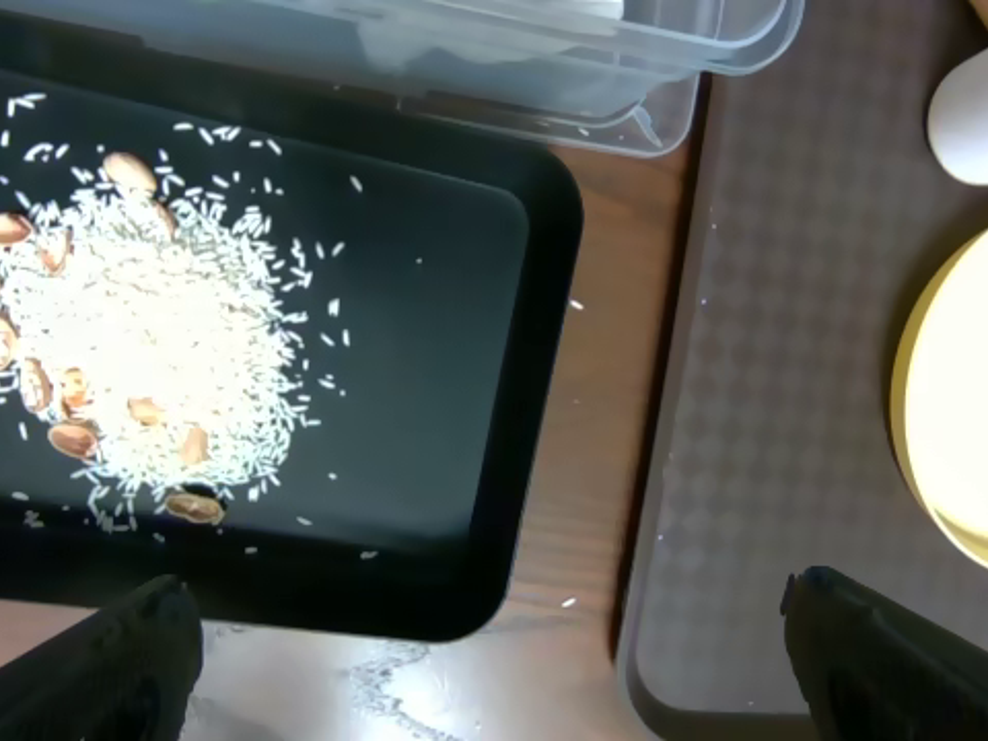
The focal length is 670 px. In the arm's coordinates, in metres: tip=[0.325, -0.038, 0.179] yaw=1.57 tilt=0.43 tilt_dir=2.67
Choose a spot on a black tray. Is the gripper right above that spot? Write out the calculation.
Black tray: pixel (441, 412)
Spot straight below the gripper: (392, 419)
Offset right in the image ≈ 0.020 m
Offset up in the image ≈ 0.002 m
Image right, in the arm's axes = (cos(yaw), sin(yaw)) = (cos(1.57), sin(1.57)) = (0.001, 1.000)
Image up, in the arm's axes = (-sin(yaw), cos(yaw)) = (-1.000, 0.001)
Move = offset right × image right + offset up × image up = 0.020 × (0.001, 1.000) + 0.002 × (-1.000, 0.001) = (-0.002, 0.020) m
Target = tip + move = (0.325, -0.038) + (-0.002, 0.020) = (0.323, -0.018) m
Length of the move = √((-0.002)² + 0.020²) = 0.02010 m
Lined up (within 0.02 m)? 0.02010 ≥ 0.02, so no
